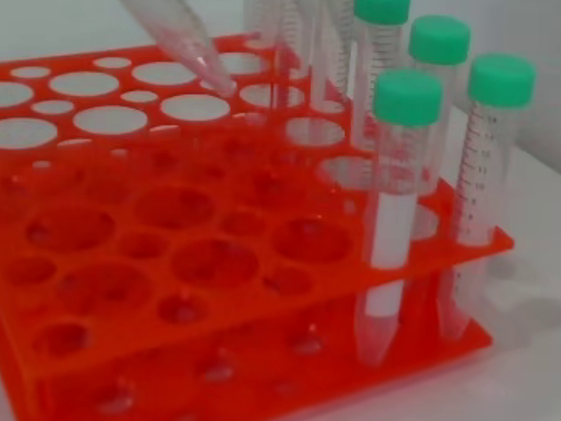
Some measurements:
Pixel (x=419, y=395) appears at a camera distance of 346 mm.
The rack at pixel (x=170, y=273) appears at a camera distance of 308 mm.
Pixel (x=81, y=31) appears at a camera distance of 602 mm.
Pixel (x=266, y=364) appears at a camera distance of 340 mm.
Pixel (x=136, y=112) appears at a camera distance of 458 mm.
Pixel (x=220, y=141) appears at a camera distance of 395 mm.
